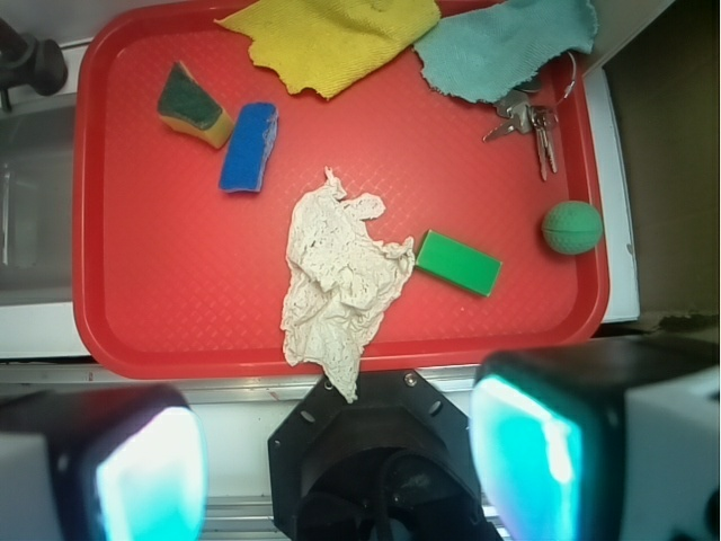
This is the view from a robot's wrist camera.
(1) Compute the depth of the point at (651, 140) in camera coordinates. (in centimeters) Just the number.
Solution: 27.4
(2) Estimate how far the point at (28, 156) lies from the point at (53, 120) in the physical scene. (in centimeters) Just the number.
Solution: 3.7
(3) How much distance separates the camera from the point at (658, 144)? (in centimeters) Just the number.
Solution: 26.8
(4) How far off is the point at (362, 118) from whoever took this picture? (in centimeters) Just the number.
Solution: 29.5
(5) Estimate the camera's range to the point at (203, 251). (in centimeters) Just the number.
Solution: 28.6
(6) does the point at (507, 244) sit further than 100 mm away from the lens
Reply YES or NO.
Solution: YES
